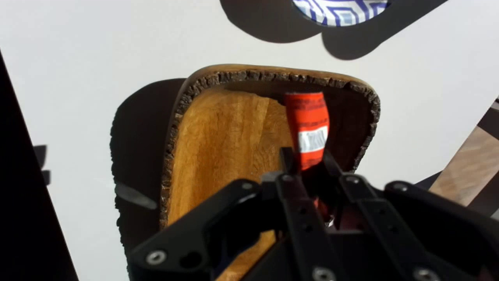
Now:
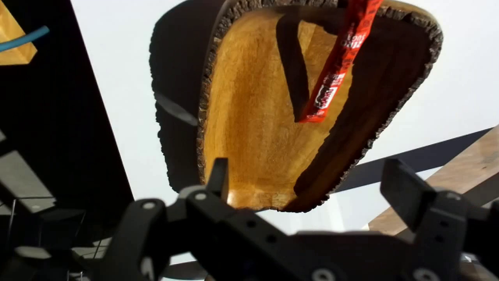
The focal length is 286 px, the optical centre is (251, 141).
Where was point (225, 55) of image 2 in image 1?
[187, 130]
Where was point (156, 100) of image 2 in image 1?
[115, 185]
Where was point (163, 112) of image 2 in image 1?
[122, 195]
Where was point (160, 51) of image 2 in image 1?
[121, 134]
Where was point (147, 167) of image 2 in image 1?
[104, 261]
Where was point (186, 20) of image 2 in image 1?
[146, 101]
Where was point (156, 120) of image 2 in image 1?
[116, 206]
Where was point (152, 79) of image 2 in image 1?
[112, 162]
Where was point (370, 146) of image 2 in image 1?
hidden
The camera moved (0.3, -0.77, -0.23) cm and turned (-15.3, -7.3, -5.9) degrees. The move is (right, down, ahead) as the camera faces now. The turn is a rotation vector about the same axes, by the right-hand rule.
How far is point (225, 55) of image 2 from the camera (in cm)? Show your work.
Match in image 1: (187, 130)
Lens distortion: small
With the camera's turn undone = (187, 130) rotated by (15.3, 7.3, 5.9) degrees = (228, 47)
Disparity in y = 47 - 55 = -8 px, too small to triangulate
Depth by eye ≈ 30.7 cm
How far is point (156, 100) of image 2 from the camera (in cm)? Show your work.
Match in image 1: (115, 185)
Lens distortion: small
With the camera's turn undone = (115, 185) rotated by (15.3, 7.3, 5.9) degrees = (158, 96)
Disparity in y = 96 - 100 = -4 px, too small to triangulate
Depth by eye ≈ 40.3 cm
